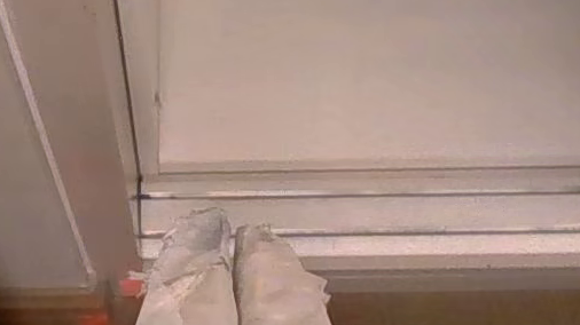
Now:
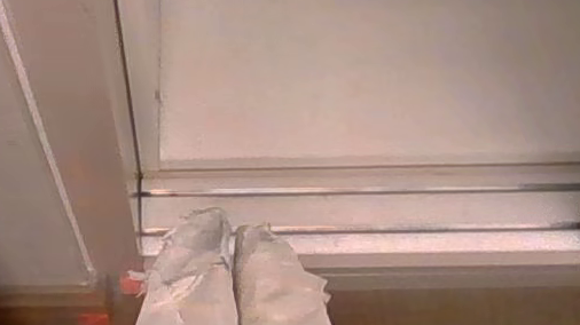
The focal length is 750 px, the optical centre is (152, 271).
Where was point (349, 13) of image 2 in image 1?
[347, 17]
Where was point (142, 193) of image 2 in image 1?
[142, 196]
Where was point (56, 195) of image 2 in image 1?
[57, 196]
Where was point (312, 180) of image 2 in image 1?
[311, 182]
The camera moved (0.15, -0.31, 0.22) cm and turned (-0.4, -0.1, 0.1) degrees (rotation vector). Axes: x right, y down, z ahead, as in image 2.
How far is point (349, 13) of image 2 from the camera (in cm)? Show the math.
Match in image 1: (347, 17)
Lens distortion: small
Corrected for the turn = (347, 17) rotated by (0.4, 0.1, -0.1) degrees = (348, 11)
Shift in y = 11 − 13 = -2 px, too small to triangulate
Depth by eye ≈ 75.2 cm
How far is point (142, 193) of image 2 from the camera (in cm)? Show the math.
Match in image 1: (142, 196)
Lens distortion: small
Corrected for the turn = (142, 196) rotated by (0.4, 0.1, -0.1) degrees = (143, 191)
Shift in y = 191 − 193 = -2 px, too small to triangulate
Depth by eye ≈ 67.6 cm
